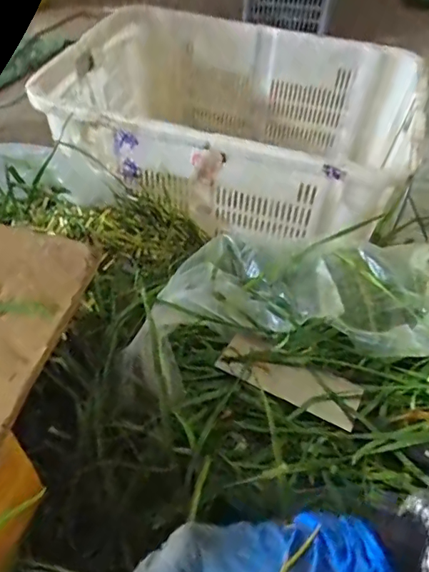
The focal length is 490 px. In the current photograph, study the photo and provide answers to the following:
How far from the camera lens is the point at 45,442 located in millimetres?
593

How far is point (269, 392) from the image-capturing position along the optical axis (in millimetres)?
569

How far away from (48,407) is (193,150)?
1.479 ft

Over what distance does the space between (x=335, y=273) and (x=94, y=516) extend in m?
0.431

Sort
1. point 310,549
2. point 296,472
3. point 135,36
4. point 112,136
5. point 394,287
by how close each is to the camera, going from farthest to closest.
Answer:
point 135,36 → point 112,136 → point 394,287 → point 296,472 → point 310,549

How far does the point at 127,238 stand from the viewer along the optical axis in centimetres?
78.0

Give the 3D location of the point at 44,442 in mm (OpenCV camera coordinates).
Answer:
(-207, 191, 593)

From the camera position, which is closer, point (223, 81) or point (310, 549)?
point (310, 549)

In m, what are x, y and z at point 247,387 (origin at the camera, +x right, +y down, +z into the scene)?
(0.039, 0.119, 0.573)

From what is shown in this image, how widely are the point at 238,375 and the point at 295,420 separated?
3.40 inches

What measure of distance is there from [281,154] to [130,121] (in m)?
0.249

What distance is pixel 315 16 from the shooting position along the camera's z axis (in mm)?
1536

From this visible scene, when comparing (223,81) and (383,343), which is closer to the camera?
(383,343)

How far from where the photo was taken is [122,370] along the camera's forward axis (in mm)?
568

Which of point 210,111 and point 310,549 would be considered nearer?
point 310,549

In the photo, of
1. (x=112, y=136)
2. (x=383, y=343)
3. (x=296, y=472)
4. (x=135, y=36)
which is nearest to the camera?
(x=296, y=472)

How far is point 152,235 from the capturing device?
2.781 ft

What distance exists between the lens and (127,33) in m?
1.086

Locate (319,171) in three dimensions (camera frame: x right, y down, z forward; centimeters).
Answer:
(15.8, -17.3, 73.5)

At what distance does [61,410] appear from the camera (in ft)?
1.983

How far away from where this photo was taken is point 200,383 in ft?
1.835

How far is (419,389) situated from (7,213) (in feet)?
2.193

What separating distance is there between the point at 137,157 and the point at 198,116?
0.416 meters
